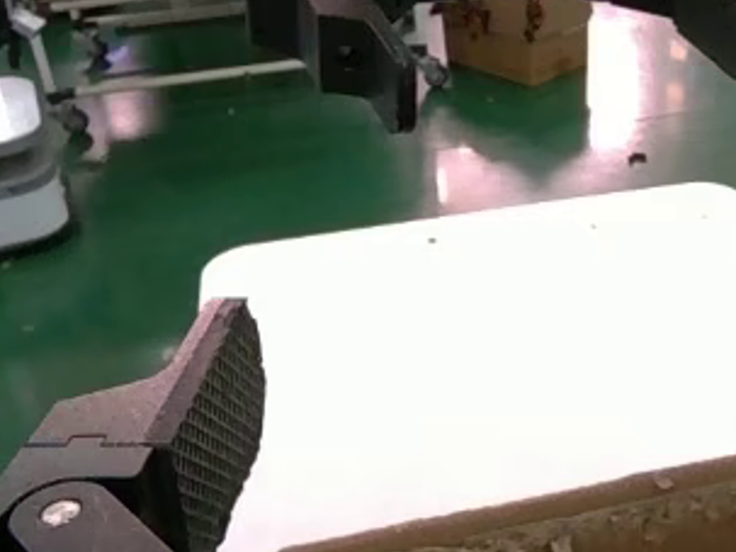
Estimate how far from the lens the point at (708, 244) is. Answer in a sentence.
=> The camera's distance to the point at (708, 244) comes out to 105.6 centimetres.
Estimate how far from the lens the point at (406, 424) is. Answer in a sentence.
=> The camera's distance to the point at (406, 424) comes out to 87.7 centimetres.
Estimate how far from the lens the point at (95, 62) is. Answer in a sentence.
=> The camera's distance to the point at (95, 62) comes out to 360.4 centimetres.
Estimate how far from the lens the point at (224, 293) is. Answer in a sentence.
=> The camera's distance to the point at (224, 293) comes out to 107.6 centimetres.
Estimate how far from the lens the point at (375, 353) is. Answer in a sentence.
=> The camera's distance to the point at (375, 353) comes out to 96.0 centimetres.
Estimate how far from the lens the point at (314, 278) is. Answer in a sentence.
=> The camera's distance to the point at (314, 278) comes out to 108.2 centimetres.
Depth estimate for the point at (183, 210), please. Answer in a sentence.
=> From the lens, the point at (183, 210) is about 272.3 centimetres away.
